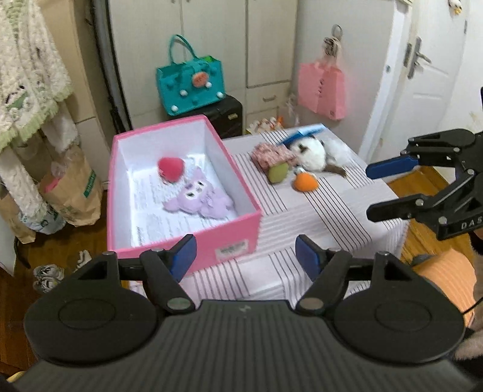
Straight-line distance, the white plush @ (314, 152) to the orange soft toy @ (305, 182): 79 millimeters.
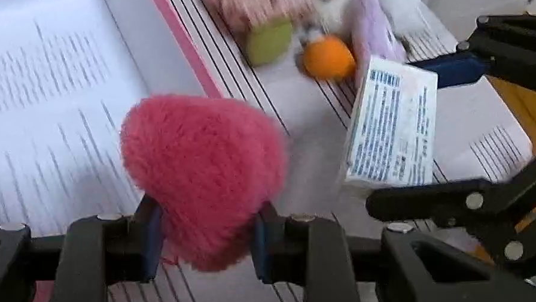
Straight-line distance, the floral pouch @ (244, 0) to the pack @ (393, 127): 229 millimeters.
